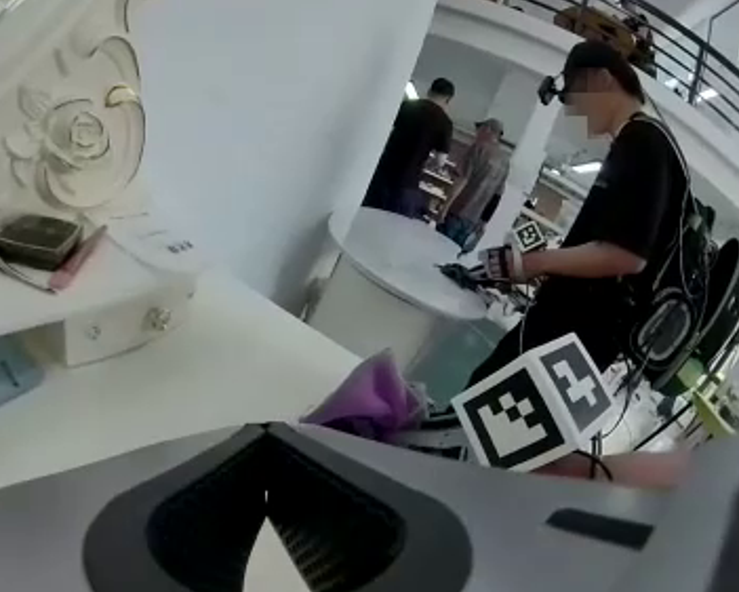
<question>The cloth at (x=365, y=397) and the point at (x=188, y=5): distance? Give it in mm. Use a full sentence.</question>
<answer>The 3D distance between the cloth at (x=365, y=397) and the point at (x=188, y=5) comes to 468 mm.</answer>
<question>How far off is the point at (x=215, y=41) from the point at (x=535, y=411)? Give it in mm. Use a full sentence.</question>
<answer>The point at (x=215, y=41) lies at a distance from the point at (x=535, y=411) of about 506 mm.</answer>
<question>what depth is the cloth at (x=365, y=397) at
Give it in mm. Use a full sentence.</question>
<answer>From the look of it, the cloth at (x=365, y=397) is 299 mm from the camera.</answer>
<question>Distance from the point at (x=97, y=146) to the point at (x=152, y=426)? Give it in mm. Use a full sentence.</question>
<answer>The straight-line distance between the point at (x=152, y=426) and the point at (x=97, y=146) is 263 mm.</answer>
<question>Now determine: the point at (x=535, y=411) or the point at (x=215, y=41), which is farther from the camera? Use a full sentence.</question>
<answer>Of the point at (x=535, y=411) and the point at (x=215, y=41), the camera is farther from the point at (x=215, y=41).</answer>
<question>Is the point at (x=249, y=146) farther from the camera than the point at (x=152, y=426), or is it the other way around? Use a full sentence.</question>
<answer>Comparing the point at (x=152, y=426) and the point at (x=249, y=146), the more distant object is the point at (x=249, y=146).</answer>
